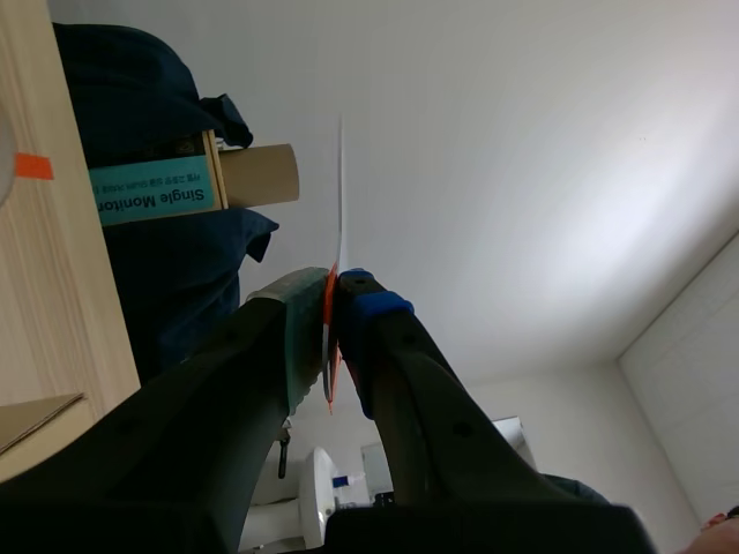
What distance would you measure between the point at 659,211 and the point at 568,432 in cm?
151.2

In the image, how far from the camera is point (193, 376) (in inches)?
2.95

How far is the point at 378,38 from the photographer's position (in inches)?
35.64

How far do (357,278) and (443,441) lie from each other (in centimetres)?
6.2

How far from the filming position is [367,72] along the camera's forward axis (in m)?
0.96

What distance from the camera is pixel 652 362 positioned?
7.628 feet

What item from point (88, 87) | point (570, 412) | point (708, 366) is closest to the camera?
point (88, 87)

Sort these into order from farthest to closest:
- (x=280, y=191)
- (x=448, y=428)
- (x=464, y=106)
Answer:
(x=464, y=106) → (x=280, y=191) → (x=448, y=428)

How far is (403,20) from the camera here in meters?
0.88

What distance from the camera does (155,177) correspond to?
1.766 ft

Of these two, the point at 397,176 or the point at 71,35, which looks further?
the point at 397,176

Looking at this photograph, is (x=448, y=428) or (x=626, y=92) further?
(x=626, y=92)

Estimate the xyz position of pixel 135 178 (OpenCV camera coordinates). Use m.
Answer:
(-0.287, -0.114, 0.533)

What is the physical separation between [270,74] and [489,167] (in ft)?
2.05

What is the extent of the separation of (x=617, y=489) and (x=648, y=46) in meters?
2.27

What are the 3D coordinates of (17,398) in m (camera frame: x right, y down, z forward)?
(-0.261, 0.091, 0.324)

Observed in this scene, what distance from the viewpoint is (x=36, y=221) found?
1.227 feet

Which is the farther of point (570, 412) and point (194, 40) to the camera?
point (570, 412)

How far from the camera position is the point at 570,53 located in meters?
1.01

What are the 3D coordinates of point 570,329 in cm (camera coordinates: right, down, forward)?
(95.0, 27.1, 220.3)

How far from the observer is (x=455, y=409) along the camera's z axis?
7.1 centimetres

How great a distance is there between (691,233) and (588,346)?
3.069 ft

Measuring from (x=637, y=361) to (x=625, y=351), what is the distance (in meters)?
0.11
